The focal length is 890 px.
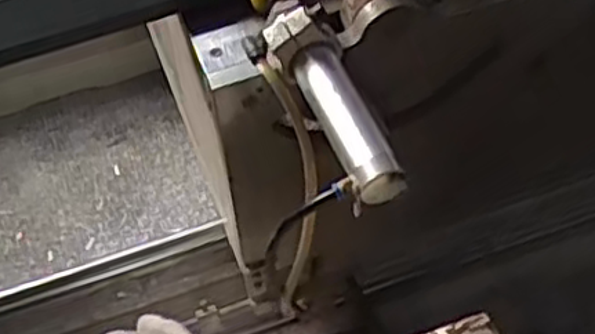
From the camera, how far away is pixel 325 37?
0.69 meters

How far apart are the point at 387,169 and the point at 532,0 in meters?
0.26

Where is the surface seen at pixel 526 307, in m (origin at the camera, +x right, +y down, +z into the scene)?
(0.330, 0.202, 1.308)

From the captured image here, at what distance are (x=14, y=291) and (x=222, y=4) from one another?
46.2 cm

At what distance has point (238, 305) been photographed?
1.02 metres

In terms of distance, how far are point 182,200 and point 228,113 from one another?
1.680 feet

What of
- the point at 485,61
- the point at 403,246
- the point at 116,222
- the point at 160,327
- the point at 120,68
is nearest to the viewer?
the point at 160,327

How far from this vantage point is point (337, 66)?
0.67m

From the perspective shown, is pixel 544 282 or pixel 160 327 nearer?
pixel 160 327

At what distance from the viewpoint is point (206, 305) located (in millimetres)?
1016

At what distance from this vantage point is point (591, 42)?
2.735ft

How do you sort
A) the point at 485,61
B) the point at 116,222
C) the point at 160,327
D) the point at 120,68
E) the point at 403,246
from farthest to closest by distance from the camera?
the point at 120,68 → the point at 116,222 → the point at 403,246 → the point at 485,61 → the point at 160,327

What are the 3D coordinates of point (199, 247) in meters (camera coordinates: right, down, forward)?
(-0.117, 0.096, 1.052)

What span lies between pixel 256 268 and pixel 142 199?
35.1 cm

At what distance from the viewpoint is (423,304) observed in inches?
50.22

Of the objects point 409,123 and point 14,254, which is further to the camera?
point 14,254

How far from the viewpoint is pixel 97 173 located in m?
1.29

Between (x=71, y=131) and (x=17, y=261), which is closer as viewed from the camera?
(x=17, y=261)

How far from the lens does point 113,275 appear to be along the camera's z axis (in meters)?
1.04

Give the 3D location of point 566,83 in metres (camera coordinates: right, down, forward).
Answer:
(0.256, -0.080, 0.857)

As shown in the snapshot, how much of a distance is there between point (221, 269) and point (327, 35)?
17.68 inches

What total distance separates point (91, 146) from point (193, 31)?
58.5cm

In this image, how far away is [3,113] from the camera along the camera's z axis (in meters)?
1.35
